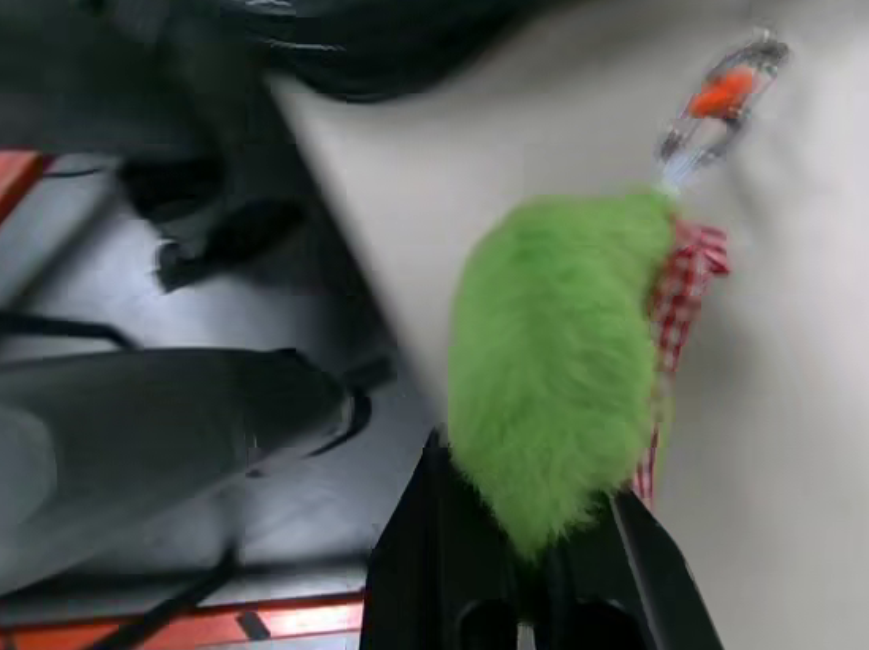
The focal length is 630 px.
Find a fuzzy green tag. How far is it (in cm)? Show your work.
Pixel: (551, 355)
Edges: (448, 356), (655, 383)
Span in the image = √((655 − 448)² + (383 − 356)²) = 209 px
Physical span ≈ 2.4 cm
Depth = focal length × physical span / span in the image = 630 × 2.4 / 209 = 7.2 cm
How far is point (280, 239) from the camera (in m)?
0.834
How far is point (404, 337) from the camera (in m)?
0.143
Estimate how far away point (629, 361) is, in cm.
7.0
